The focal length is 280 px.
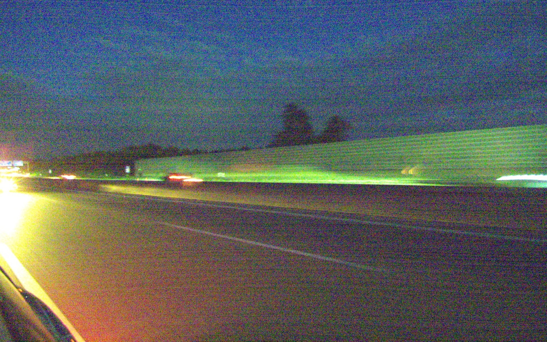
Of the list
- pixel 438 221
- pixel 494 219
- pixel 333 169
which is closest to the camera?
pixel 494 219

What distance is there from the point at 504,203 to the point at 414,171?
20.3 meters

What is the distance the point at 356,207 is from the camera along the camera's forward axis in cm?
946

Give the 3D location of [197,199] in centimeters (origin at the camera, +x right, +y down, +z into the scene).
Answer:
(-386, 154, 1533)

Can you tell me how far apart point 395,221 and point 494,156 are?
2024 centimetres

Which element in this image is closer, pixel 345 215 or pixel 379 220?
pixel 379 220

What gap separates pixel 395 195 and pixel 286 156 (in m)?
27.4

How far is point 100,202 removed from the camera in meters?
16.0

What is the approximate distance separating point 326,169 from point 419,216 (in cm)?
2422

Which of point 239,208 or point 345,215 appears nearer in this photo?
point 345,215

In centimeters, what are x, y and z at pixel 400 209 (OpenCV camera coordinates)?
(394, 113, 854)

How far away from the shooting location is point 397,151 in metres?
27.1

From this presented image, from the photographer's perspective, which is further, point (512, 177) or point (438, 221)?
point (512, 177)

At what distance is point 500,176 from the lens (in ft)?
72.0

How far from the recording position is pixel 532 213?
667 centimetres

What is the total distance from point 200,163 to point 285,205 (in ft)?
128

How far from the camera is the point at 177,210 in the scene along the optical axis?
1139cm

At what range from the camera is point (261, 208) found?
38.3 ft

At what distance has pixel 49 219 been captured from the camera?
32.4 ft

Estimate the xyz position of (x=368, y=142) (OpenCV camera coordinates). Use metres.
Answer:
(10.09, -2.75, 28.89)

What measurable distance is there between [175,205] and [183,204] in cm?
67

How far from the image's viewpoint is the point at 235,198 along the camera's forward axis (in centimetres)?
1348

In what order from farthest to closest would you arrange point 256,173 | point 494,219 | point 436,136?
point 256,173
point 436,136
point 494,219
